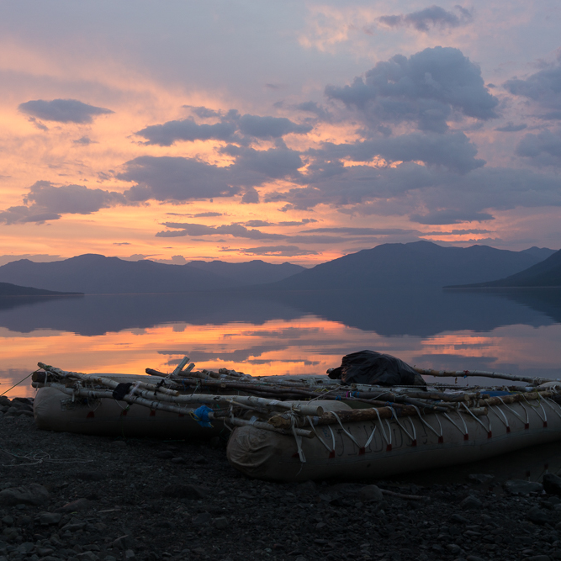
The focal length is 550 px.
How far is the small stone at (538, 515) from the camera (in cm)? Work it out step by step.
Edges: (528, 511), (549, 522)
Real size ≈ 31.9 cm
Size in the image = √((549 − 528)² + (522 − 511)²) = 24 px
Depth = focal length × real size / size in the image = 550 × 31.9 / 24 = 731.0 cm
